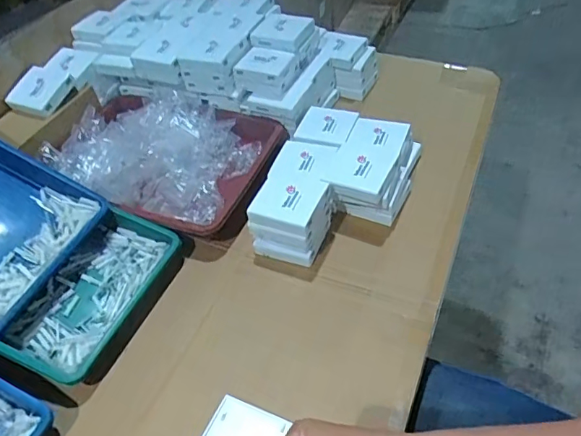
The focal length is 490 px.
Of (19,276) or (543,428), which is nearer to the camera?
(543,428)

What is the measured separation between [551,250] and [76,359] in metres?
1.555

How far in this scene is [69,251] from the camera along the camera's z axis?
2.153ft

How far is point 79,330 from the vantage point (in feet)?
2.001

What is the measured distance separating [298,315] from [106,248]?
28.7cm

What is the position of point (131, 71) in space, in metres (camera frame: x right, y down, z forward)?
(-0.269, -0.249, 0.830)

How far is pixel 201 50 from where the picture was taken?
0.784 meters

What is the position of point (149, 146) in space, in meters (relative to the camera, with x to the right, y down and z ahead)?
(-0.225, -0.114, 0.784)

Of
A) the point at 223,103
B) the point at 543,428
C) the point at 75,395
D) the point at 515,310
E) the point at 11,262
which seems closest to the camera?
the point at 543,428

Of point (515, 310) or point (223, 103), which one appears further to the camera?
point (515, 310)

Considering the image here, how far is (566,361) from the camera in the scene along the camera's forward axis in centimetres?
131.0

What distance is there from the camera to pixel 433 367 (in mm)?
614

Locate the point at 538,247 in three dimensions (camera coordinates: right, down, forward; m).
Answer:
(0.834, 0.101, 1.646)

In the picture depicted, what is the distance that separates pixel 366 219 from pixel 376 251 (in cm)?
5.5

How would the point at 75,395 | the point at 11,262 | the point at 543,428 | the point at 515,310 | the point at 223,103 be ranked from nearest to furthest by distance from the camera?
1. the point at 543,428
2. the point at 75,395
3. the point at 11,262
4. the point at 223,103
5. the point at 515,310

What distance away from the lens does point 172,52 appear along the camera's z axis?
31.55 inches

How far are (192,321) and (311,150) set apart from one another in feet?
0.976

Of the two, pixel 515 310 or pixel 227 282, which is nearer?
pixel 227 282

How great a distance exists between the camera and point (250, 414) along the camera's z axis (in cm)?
52.8

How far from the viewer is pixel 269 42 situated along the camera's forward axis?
2.607 feet

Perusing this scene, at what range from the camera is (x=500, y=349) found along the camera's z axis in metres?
1.352

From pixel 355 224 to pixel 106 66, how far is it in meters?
0.509

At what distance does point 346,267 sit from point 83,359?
1.138 feet
